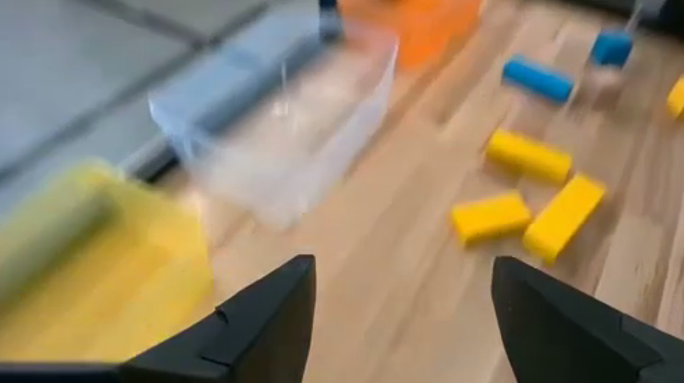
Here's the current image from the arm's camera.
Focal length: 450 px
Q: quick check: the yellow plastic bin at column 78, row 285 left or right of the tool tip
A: Looks like left.
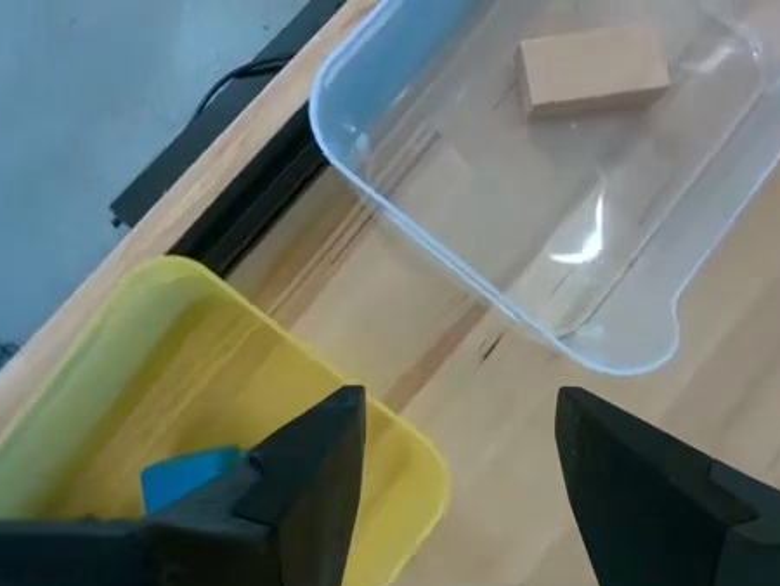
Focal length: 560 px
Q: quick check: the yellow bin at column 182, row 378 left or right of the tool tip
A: Looks like left.
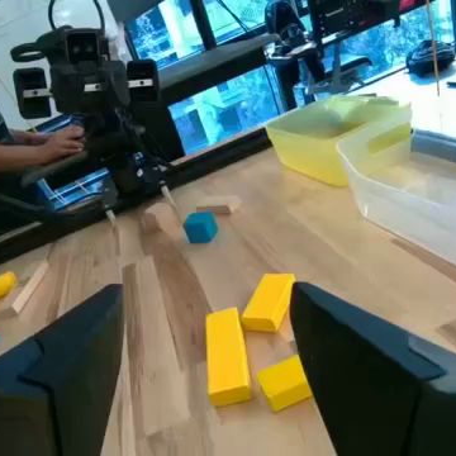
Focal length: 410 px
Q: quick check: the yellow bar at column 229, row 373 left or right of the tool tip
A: Looks like right.
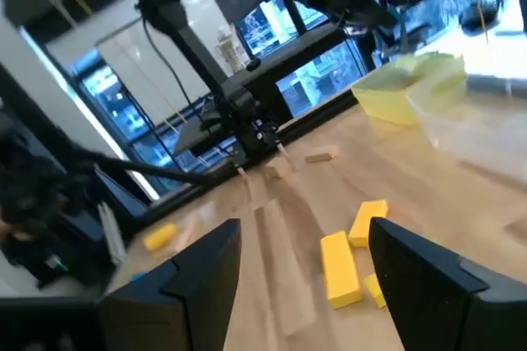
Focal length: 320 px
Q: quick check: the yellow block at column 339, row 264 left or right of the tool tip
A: Looks like right.
